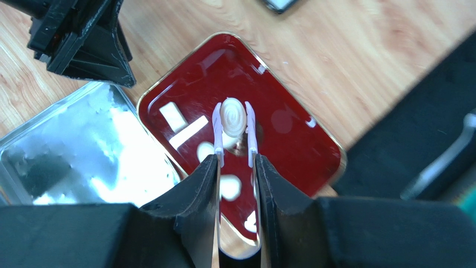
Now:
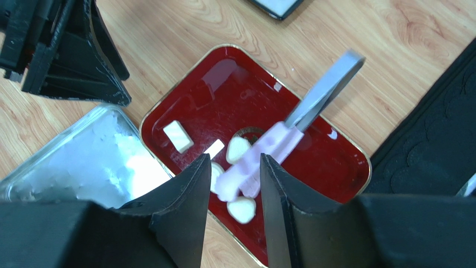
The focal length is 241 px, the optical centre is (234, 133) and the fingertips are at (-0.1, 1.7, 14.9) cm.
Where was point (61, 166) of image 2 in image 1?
[55, 135]
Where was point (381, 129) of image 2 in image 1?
[357, 125]
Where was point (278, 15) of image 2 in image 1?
[277, 8]
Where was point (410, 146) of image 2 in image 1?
[380, 144]
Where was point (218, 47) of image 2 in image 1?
[218, 34]
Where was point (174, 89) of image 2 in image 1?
[172, 71]
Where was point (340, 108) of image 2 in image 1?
[325, 103]
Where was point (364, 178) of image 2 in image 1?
[336, 167]
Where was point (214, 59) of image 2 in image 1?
[213, 46]
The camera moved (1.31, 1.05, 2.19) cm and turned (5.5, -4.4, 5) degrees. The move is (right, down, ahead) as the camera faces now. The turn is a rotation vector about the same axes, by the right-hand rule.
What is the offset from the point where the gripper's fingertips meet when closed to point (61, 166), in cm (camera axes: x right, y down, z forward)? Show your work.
In image 1: (55, 135)
Lens distortion: small
Corrected for the turn = (55, 135) rotated by (-5.5, 4.4, -5) degrees = (83, 172)
Disparity in x = 83 - 61 = 22 px
Pixels from centre = 83 - 234 = -151 px
Depth = (focal length · move right - pixels from centre · move ahead) / disparity = (241 · 1.31 - (-151) · 2.19) / 22 = (315.71 - (-330.69)) / 22 = 646.4 / 22 = 29.4 cm
Right of the camera ≈ -21.4 cm
Down from the camera ≈ 4.1 cm
From the fingertips = (right, down, depth) - fingertips = (-21.4, 4.1, 29.4) - (-0.1, 1.7, 14.9) = (-21.3, 2.4, 14.5) cm
Is that point where the fingertips would close? no
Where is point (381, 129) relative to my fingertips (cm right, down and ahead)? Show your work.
In image 1: (357, 125)
Lens distortion: small
Corrected for the turn = (357, 125) rotated by (-5.5, 4.4, -5) degrees = (381, 136)
Disparity in y = 136 - 129 = 7 px, too small to triangulate
Depth ≈ 28.7 cm
Right of the camera ≈ 17.7 cm
Down from the camera ≈ -0.4 cm
From the fingertips = (right, down, depth) - fingertips = (17.7, -0.4, 28.7) - (-0.1, 1.7, 14.9) = (17.8, -2.1, 13.8) cm
Is that point where the fingertips would close? no
